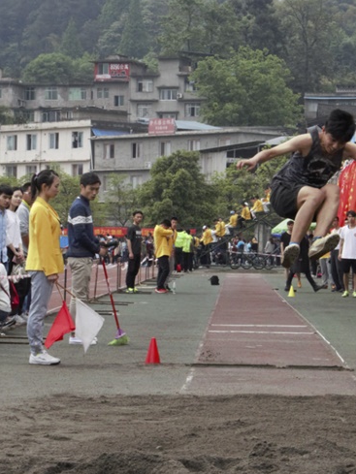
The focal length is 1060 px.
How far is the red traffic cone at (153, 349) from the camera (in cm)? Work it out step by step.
Edge pixels: (153, 337), (153, 364)
Actual size ≈ 31.0 cm
Size in pixels = 364 - 337 = 27 px
Distance = focal length · actual size / size in pixels = 1060 · 31.0 / 27 = 1217.0 cm
